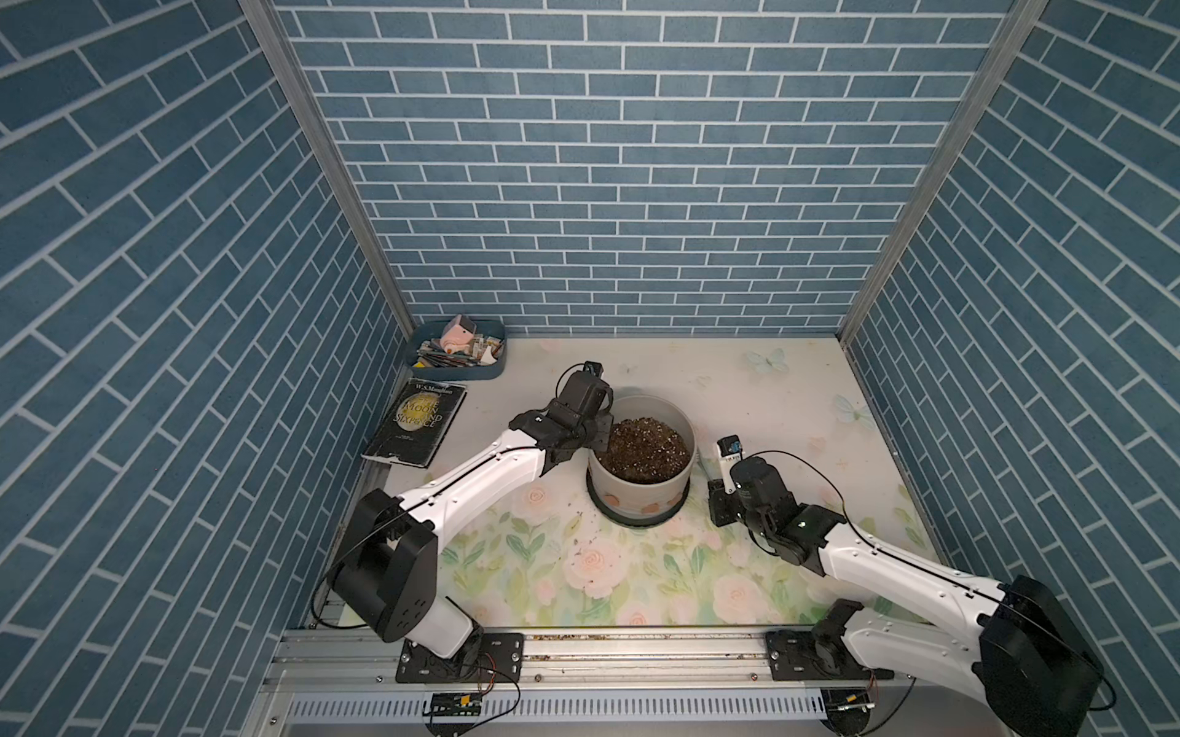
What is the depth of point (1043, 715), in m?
0.402
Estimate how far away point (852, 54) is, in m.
0.764
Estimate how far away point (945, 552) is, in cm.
91.3
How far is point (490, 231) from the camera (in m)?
1.027
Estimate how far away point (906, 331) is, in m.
1.025
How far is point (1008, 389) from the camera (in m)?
0.762
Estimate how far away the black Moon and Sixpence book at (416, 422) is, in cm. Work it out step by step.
Actual size ≈ 21.9 cm
Opposite edges: (393, 462), (440, 381)
Size in the image = √((440 - 393)² + (462 - 381)²) = 94 px
Focal length ≈ 450 px
Depth = focal length · actual size / size in the image = 450 · 21.9 / 94 = 104.8 cm
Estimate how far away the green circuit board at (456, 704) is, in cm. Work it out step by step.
Actual size ≈ 8.2 cm
Opposite edges: (431, 704), (482, 704)
Size in the image = 482 - 431 = 51 px
Depth = focal length · actual size / size in the image = 450 · 8.2 / 51 = 72.4 cm
